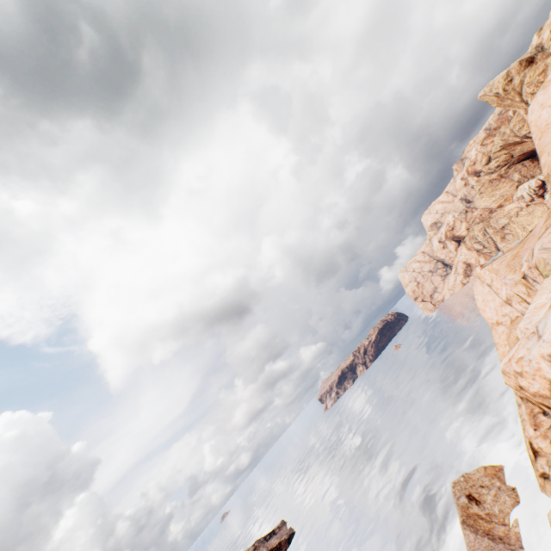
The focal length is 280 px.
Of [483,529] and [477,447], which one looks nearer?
[483,529]

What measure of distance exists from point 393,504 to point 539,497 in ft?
98.4

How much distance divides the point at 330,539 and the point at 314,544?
7.91 m

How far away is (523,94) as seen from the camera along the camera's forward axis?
78250mm

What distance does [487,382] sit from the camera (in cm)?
5650

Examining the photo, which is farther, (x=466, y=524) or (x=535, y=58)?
(x=535, y=58)

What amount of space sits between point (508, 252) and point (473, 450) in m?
35.6

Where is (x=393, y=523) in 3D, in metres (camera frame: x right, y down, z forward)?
(20.95, 43.95, 48.75)

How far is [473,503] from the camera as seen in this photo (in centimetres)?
3581

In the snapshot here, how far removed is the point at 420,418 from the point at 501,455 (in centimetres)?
3238

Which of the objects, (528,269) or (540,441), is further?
(540,441)

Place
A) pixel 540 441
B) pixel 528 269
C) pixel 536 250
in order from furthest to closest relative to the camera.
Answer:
1. pixel 540 441
2. pixel 528 269
3. pixel 536 250

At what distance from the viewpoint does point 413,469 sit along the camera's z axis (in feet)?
184

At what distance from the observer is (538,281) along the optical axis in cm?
2378

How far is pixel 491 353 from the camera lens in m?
64.1

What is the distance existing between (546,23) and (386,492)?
13043 cm

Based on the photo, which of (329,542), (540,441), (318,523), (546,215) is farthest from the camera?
(318,523)

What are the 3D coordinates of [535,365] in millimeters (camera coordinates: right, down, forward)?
(11983, 4153, 12719)

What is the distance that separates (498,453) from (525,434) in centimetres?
1077

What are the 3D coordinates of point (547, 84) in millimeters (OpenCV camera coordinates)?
(25777, -18040, 26062)

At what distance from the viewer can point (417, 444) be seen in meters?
62.2

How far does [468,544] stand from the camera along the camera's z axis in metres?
32.1

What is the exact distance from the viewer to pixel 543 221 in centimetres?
2603
